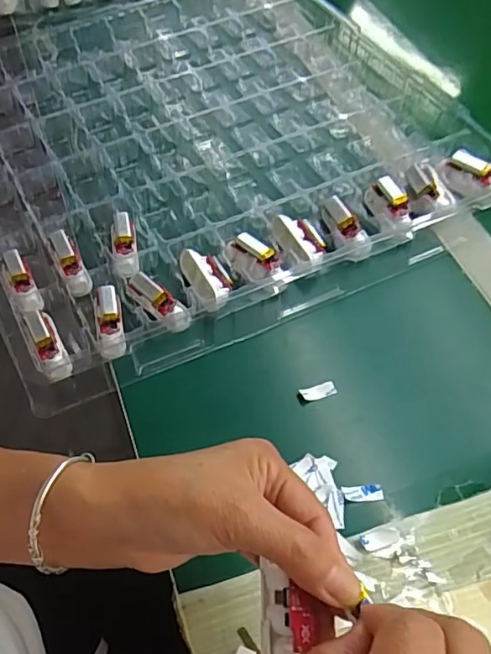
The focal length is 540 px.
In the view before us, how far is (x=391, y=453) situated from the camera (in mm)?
385

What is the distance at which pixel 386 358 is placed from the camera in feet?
1.433

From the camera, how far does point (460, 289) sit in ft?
1.591

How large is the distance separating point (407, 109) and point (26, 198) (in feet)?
1.218

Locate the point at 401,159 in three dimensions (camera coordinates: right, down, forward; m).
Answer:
(0.126, -0.138, 0.531)

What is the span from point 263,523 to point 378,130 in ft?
1.525

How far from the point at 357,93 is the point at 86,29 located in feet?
1.038

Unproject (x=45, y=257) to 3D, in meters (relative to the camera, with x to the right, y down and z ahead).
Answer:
(-0.178, -0.055, 0.458)

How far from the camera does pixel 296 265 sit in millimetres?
440

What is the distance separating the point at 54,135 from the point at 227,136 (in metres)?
0.180

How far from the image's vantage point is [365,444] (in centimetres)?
38.8

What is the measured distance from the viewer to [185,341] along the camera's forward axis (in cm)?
42.4

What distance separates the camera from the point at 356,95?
643mm

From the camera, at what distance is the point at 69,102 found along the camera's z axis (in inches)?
22.55

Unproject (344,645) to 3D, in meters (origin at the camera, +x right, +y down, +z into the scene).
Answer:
(0.036, 0.126, 0.206)

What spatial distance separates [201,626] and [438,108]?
51.2cm

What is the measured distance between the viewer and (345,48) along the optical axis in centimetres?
67.1
